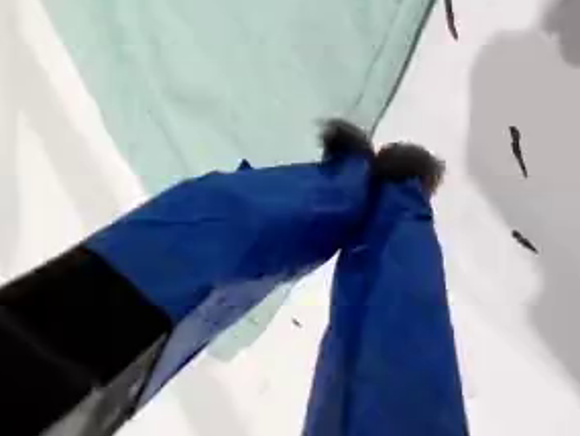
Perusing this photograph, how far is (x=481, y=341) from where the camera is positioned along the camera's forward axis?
0.200m

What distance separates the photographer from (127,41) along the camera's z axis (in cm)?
30.3

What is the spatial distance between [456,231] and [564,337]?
1.23 inches

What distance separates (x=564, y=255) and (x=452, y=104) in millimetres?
37

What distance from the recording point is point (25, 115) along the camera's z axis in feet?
1.283

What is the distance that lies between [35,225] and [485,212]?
256 mm

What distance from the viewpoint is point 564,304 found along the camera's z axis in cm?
17.8

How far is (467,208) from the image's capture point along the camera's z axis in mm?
195

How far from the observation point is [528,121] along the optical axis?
17.7 centimetres

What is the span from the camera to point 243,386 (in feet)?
0.951

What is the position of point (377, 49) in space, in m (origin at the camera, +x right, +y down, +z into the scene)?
(0.018, -0.035, 0.208)

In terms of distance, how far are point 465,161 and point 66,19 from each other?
0.611 feet

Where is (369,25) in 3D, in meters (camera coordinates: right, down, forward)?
(0.017, -0.040, 0.208)

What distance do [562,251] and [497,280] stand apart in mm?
19

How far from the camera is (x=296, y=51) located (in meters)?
0.233

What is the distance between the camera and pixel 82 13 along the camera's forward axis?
0.324 metres

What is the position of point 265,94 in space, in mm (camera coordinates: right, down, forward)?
(-6, -30, 248)

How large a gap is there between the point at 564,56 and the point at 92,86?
0.646 feet
